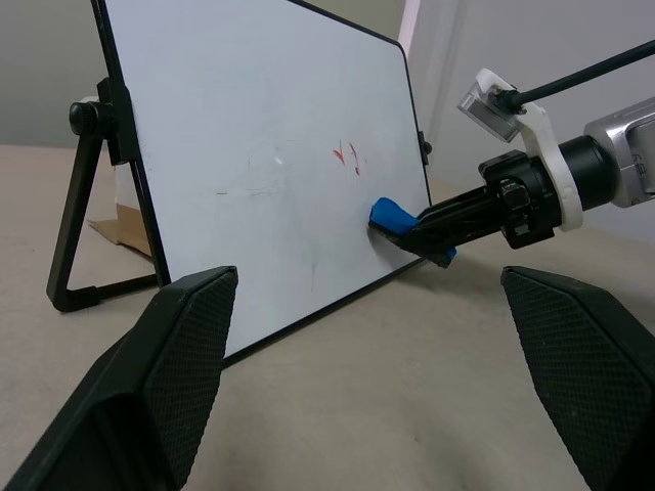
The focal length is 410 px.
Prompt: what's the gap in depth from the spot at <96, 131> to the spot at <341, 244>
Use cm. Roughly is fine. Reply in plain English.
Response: Looks like 11 cm.

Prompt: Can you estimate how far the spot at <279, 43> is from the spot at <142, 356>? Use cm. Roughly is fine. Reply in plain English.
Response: 22 cm

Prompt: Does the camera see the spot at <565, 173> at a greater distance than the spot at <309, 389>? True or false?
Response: true

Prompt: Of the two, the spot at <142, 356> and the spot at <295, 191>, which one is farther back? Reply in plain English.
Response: The spot at <295, 191>.

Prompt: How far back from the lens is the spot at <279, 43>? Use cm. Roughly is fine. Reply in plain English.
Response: Estimated at 23 cm.

